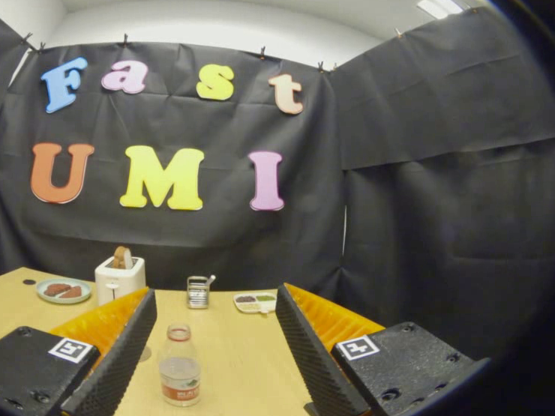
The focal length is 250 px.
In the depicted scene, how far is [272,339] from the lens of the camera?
538 mm

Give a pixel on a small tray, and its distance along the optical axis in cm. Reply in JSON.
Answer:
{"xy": [254, 303], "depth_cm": 74.3}

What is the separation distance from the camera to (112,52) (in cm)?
87.5

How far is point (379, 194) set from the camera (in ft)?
3.438

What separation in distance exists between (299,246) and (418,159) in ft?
2.231

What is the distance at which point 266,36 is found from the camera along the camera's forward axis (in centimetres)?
126.8

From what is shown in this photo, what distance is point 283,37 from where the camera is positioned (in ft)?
4.290

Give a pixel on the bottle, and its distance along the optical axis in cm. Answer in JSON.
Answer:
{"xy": [180, 366], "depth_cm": 22.9}

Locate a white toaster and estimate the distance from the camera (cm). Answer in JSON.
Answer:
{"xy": [119, 279], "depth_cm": 52.2}

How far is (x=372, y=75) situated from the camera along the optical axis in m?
1.036

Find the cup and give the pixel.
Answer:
(145, 352)

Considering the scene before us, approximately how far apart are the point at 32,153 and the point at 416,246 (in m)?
1.766

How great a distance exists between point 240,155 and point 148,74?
27.59 inches

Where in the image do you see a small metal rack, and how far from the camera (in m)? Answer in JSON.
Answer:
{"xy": [197, 291], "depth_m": 0.707}

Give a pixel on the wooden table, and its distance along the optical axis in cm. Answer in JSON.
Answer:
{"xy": [244, 367], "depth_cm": 41.0}

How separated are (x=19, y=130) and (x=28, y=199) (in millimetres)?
437

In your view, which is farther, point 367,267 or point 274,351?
point 367,267

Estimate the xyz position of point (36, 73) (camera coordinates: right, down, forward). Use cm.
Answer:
(-130.2, -90.5, 66.2)

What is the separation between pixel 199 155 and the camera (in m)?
0.995

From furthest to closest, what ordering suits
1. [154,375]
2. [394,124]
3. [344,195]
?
[344,195] → [394,124] → [154,375]

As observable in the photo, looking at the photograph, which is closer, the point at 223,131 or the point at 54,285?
the point at 54,285

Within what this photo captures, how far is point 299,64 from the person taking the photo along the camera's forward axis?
1265 mm

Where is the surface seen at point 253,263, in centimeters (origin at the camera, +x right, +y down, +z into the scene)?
(-9.4, 27.5, 104.0)
